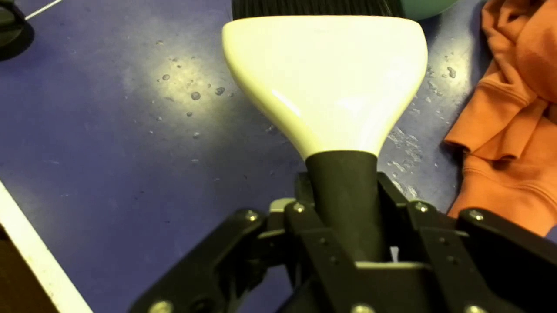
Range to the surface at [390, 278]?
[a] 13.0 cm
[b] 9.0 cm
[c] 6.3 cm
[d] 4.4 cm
[b] 9.0 cm
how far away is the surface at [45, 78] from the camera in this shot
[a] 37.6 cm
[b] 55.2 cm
[a] 37.6 cm
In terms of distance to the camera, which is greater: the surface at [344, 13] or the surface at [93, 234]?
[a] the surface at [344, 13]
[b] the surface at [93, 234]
[b] the surface at [93, 234]
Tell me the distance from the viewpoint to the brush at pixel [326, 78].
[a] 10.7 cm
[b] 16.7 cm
[b] 16.7 cm
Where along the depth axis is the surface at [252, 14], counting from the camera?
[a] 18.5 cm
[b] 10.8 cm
[a] 18.5 cm
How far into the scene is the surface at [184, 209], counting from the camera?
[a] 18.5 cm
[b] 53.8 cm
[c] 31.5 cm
[c] 31.5 cm
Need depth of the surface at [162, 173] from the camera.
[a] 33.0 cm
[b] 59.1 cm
[a] 33.0 cm
